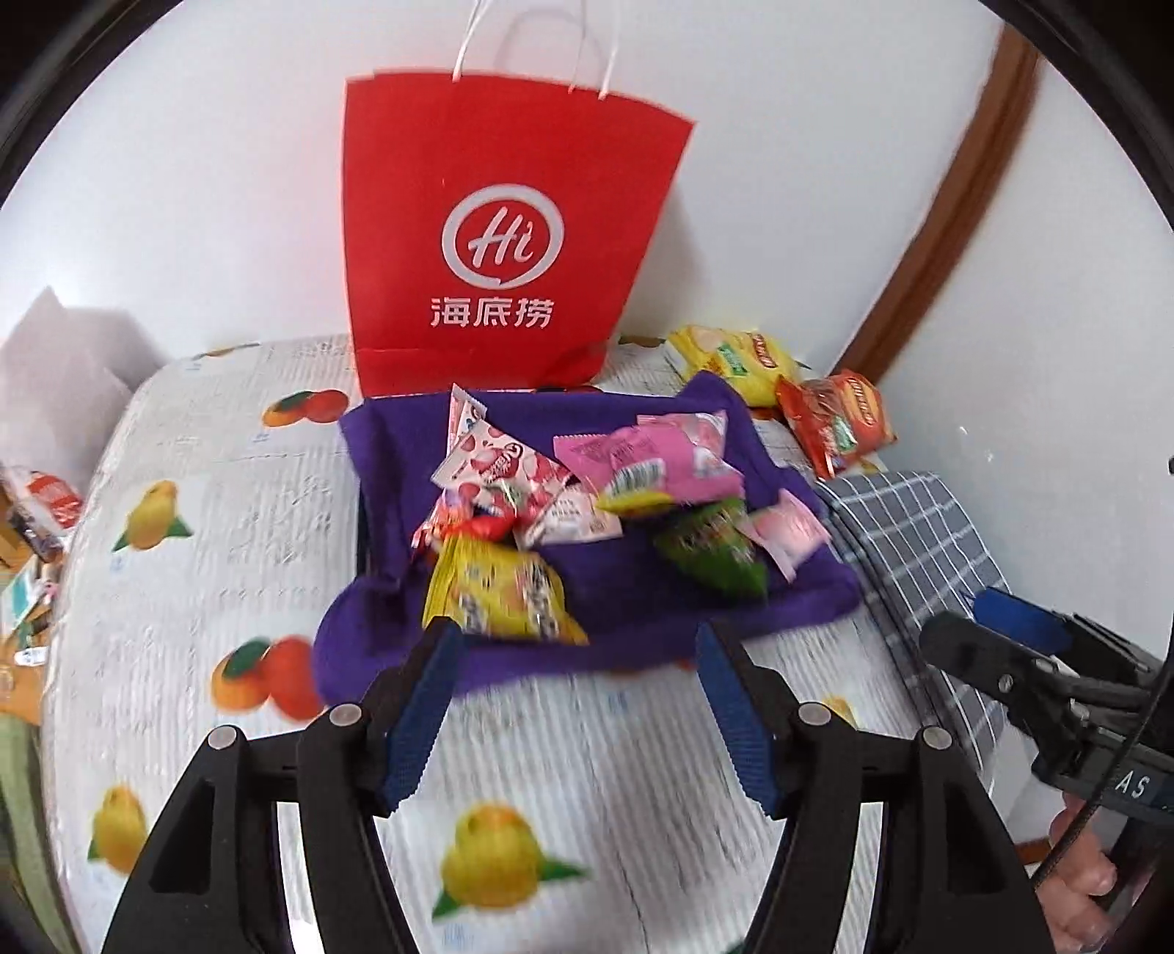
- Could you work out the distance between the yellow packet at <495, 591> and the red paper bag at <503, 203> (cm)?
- About 24.4 centimeters, straight-line.
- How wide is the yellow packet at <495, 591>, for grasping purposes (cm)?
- I'd estimate 4.7 centimeters.
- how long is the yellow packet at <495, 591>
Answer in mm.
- It measures roughly 74 millimeters.
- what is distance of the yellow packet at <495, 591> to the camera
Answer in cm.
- 22.5 centimeters from the camera.
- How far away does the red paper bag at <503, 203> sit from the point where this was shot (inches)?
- Looks like 9.6 inches.
